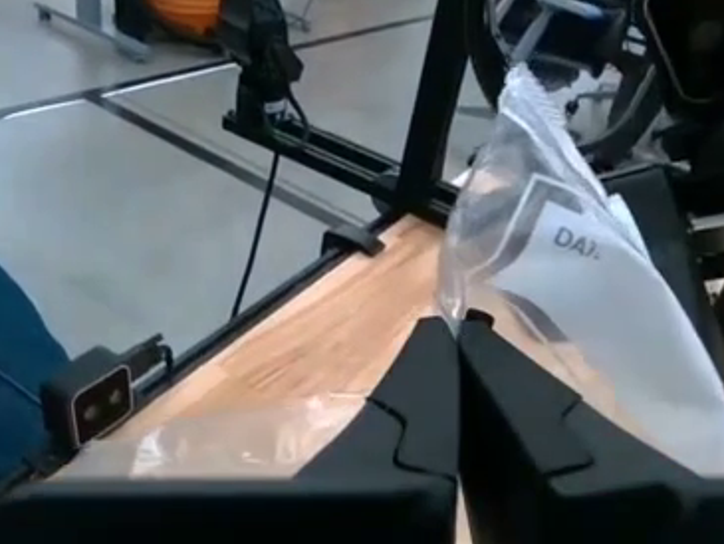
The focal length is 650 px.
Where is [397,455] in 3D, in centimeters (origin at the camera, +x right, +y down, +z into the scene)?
(0.4, 1.8, 6.3)

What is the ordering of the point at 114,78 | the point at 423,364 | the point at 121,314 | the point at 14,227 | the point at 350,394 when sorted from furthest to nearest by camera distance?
the point at 114,78
the point at 14,227
the point at 121,314
the point at 350,394
the point at 423,364

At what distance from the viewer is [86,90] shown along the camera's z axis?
2.624 meters

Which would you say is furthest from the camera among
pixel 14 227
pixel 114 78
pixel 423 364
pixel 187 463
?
pixel 114 78

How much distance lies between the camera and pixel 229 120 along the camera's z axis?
2.778ft

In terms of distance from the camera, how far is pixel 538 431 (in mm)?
67

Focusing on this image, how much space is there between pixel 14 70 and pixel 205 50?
3.122 feet

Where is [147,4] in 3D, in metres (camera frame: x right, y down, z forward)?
(-0.993, -1.241, 2.965)

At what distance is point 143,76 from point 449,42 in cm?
258.0

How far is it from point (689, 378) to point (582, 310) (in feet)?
0.080

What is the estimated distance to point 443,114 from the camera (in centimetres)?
68.0

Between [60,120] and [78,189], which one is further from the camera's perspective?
[60,120]

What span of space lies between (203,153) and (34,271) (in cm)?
86.2

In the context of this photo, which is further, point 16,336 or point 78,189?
point 78,189

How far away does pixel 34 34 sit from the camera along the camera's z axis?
3026 mm

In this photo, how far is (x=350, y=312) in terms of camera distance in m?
0.582

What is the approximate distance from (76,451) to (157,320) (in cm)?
127.1

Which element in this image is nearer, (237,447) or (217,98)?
(237,447)

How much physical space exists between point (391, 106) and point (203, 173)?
1174 millimetres

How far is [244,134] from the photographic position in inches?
32.95

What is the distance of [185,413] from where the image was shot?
0.456 m

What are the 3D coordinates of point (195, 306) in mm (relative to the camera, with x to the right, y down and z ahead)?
(-433, 89, 1703)

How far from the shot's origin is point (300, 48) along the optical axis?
3.587 metres
